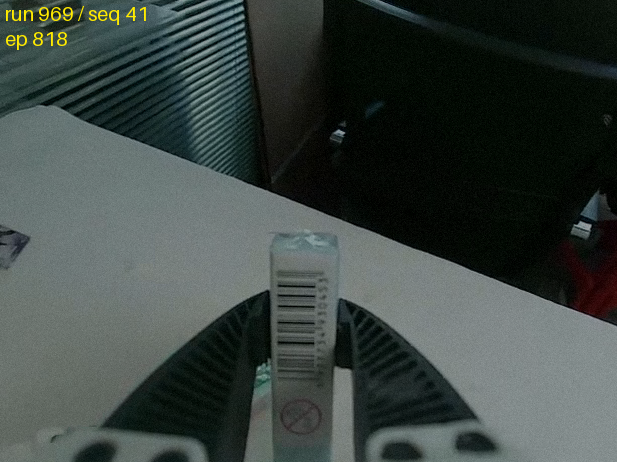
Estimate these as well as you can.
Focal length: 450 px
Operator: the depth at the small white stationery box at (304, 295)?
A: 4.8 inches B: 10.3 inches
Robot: A
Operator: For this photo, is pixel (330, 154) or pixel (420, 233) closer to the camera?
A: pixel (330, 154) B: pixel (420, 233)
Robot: B
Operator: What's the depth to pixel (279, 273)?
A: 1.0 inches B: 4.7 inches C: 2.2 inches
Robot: B
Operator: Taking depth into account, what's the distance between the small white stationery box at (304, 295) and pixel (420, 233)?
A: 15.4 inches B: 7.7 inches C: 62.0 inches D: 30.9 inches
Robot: D
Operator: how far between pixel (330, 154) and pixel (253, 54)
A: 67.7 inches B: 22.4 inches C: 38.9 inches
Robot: B
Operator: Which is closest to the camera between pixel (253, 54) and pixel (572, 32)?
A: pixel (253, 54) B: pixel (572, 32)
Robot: B
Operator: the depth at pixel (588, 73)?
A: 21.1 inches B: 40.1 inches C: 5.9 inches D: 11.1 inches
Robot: A
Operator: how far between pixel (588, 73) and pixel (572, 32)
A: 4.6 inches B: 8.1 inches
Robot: A
